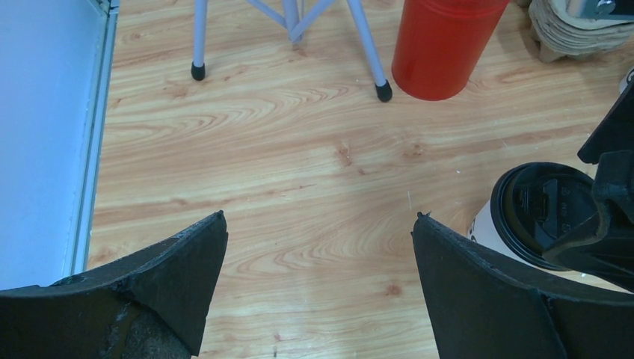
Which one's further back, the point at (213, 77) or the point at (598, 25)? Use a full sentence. Seen from the camera, of the point at (213, 77) and the point at (598, 25) the further one is the point at (213, 77).
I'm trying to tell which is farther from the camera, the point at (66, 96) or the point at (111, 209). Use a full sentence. Given the point at (66, 96) and the point at (111, 209), the farther one from the lens is the point at (66, 96).
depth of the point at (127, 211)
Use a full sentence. In camera coordinates, the point at (127, 211) has a depth of 400 mm.
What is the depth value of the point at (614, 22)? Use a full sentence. Along the camera's viewing axis, the point at (614, 22) is 359 mm out.
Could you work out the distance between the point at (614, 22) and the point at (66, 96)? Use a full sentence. The actual distance between the point at (614, 22) and the point at (66, 96) is close to 717 mm.
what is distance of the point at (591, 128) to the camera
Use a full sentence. The camera is separated from the point at (591, 128) by 402 mm.
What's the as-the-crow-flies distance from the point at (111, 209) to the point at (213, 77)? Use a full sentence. In the real scene, the point at (111, 209) and the point at (213, 77) are separated by 225 mm, point to point.
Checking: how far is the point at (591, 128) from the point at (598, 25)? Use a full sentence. The point at (591, 128) and the point at (598, 25) sit about 119 mm from each other.
